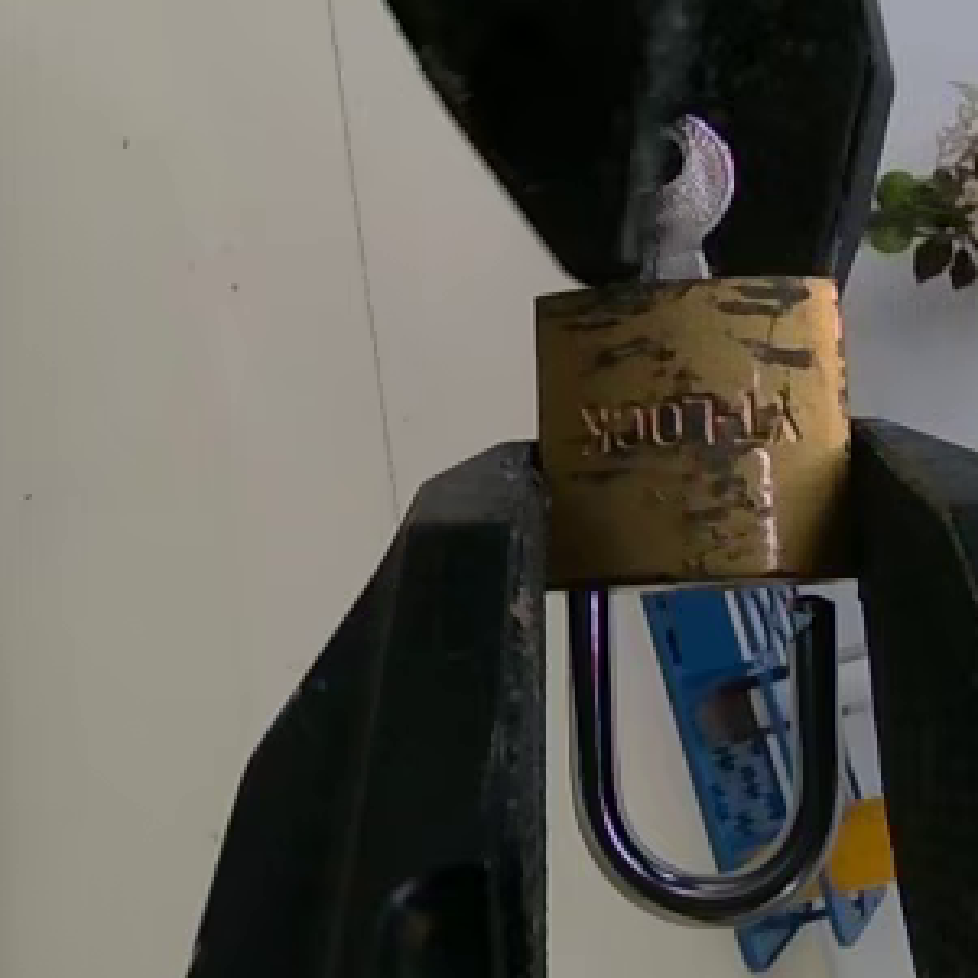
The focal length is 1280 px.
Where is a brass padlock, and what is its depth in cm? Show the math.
Pixel: (690, 430)
Endpoints: (537, 439), (848, 426)
Size in the image = sqrt((848 - 537)^2 + (439 - 426)^2) = 311 px
Real size ≈ 2.4 cm
Depth = focal length * real size / size in the image = 1280 * 2.4 / 311 = 9.9 cm
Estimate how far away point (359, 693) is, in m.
0.070
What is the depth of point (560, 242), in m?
0.109
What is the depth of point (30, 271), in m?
0.257
